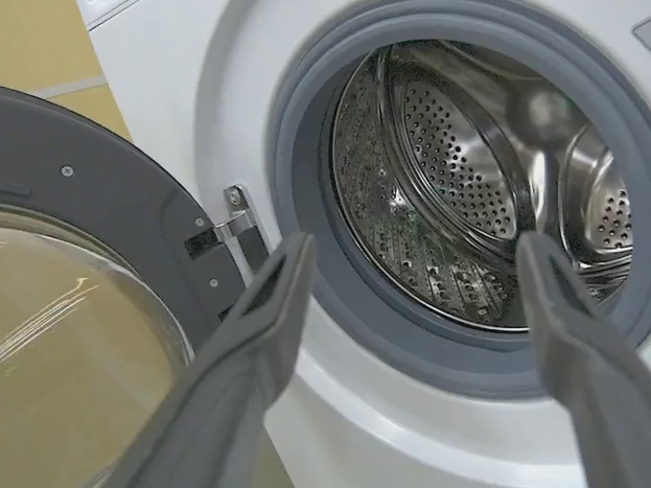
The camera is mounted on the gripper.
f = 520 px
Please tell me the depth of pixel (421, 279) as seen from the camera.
Roughly 58.8 centimetres.
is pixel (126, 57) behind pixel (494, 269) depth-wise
no
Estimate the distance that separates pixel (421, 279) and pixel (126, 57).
That's roughly 37.5 centimetres.
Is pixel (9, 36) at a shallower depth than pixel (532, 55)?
no
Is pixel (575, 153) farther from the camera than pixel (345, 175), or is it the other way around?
It's pixel (575, 153).
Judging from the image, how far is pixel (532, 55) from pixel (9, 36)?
About 98.6 centimetres, straight-line.
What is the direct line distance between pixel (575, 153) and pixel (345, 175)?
About 33.4 centimetres, straight-line.
